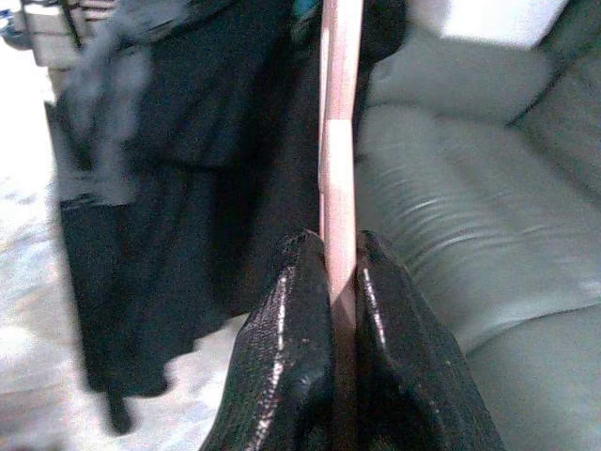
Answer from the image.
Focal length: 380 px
Q1. Tell me the distance from the camera to the point at (x=485, y=160).
A1. 30 inches

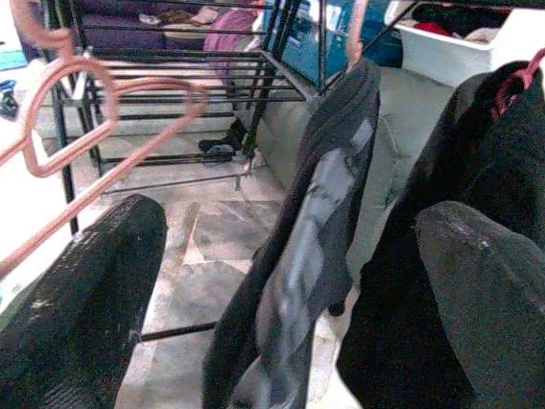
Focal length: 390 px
Q2. Tell me the distance from the camera to the point at (x=416, y=43).
A2. 35 inches

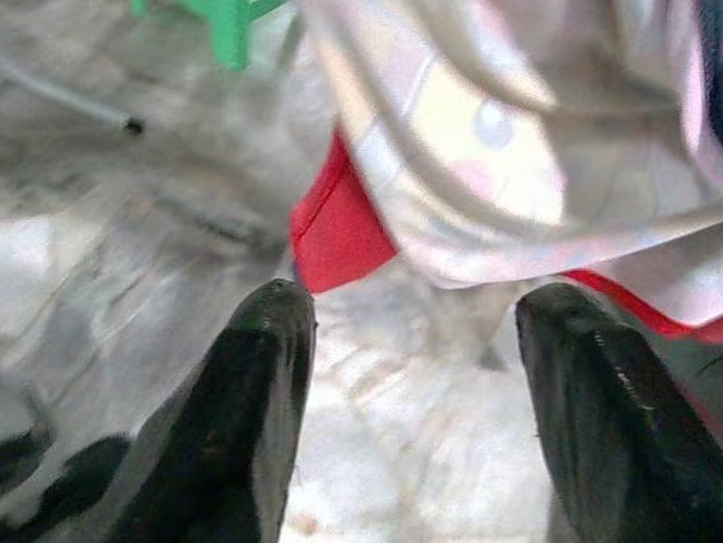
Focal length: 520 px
Q3. Tell me the distance from the camera to the point at (x=349, y=335).
A3. 34 inches

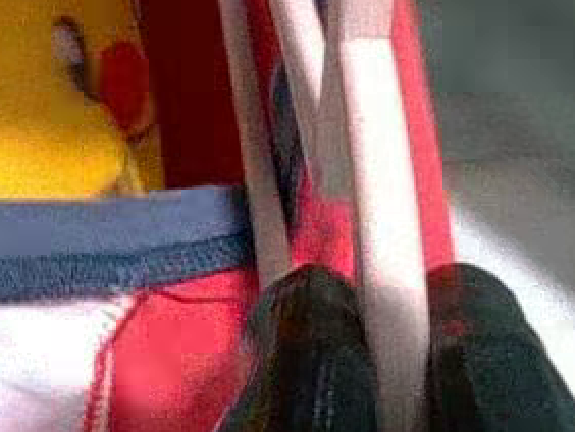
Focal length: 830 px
Q4. Tell me the distance from the camera to the point at (x=194, y=223).
A4. 5 inches

